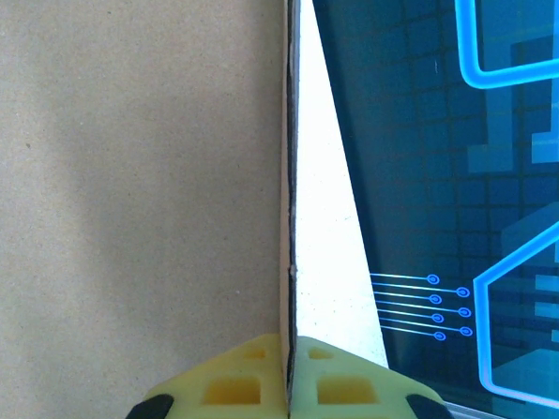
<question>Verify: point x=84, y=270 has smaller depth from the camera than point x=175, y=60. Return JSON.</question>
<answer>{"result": true}</answer>
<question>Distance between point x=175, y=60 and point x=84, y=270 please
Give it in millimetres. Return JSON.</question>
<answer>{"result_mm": 153}</answer>
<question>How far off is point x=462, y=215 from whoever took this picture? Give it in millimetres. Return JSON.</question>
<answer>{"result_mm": 462}</answer>
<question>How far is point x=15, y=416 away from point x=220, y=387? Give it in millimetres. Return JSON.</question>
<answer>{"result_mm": 172}</answer>
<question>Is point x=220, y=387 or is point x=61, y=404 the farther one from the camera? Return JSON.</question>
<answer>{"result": "point x=61, y=404"}</answer>
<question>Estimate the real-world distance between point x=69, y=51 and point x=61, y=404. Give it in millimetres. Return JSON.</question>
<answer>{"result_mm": 191}</answer>
